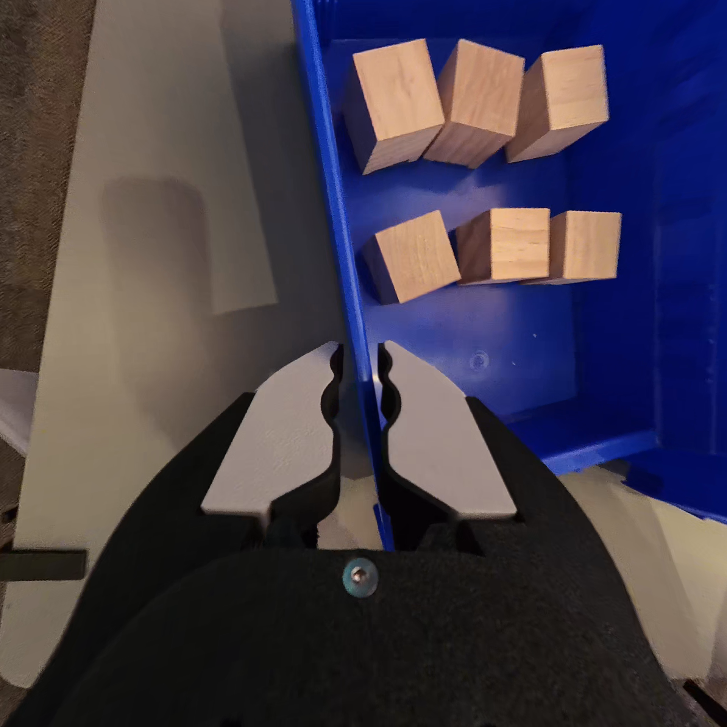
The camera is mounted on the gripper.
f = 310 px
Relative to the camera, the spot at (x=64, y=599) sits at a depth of 195 millimeters.
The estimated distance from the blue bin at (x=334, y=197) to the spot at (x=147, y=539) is 104 millimeters.
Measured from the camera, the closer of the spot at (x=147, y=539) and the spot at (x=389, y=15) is the spot at (x=147, y=539).
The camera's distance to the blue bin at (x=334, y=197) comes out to 102 millimeters.
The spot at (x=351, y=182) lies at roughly 191 millimeters from the camera.
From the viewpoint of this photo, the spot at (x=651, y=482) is 219 millimeters away.
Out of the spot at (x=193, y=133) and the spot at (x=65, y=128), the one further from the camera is the spot at (x=65, y=128).
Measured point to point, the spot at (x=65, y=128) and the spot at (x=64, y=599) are 1037 millimeters apart.
